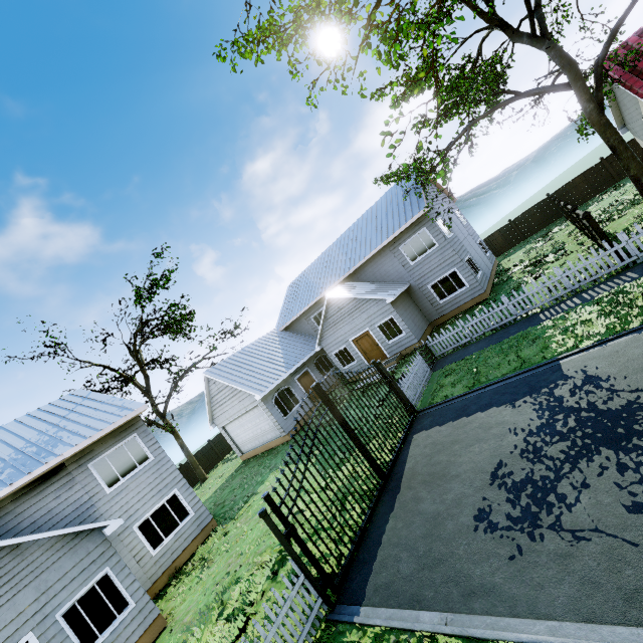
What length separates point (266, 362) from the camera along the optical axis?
22.4m

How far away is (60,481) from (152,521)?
373cm

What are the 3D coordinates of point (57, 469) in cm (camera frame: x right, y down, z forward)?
(-981, 551, 1196)

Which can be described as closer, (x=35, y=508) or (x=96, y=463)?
(x=35, y=508)

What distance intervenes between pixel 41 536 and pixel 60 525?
3.38 m

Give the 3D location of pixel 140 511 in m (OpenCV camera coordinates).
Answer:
(-7.29, 7.65, 12.92)

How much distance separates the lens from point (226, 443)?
3061 cm

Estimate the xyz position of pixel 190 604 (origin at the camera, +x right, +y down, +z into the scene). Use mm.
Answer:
(-4037, 8708, 9898)

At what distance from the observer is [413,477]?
860cm

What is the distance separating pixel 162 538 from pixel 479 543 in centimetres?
1276

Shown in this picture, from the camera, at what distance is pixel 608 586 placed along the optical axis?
13.2ft

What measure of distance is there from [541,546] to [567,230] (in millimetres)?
21967

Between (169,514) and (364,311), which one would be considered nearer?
(169,514)

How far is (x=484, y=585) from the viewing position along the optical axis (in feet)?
16.4

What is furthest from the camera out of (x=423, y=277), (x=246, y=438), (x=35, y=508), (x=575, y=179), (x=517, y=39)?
(x=575, y=179)

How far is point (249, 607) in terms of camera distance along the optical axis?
794cm

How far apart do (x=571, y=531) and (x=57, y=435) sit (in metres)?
16.7

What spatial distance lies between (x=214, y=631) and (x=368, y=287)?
17.0 metres

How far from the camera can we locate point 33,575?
8461 mm

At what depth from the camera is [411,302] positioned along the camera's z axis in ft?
67.4

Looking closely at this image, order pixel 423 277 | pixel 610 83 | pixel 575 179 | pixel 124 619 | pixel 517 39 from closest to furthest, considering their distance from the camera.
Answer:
pixel 124 619 < pixel 517 39 < pixel 610 83 < pixel 423 277 < pixel 575 179

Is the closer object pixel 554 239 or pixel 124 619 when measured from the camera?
pixel 124 619

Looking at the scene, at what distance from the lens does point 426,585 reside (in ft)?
18.5
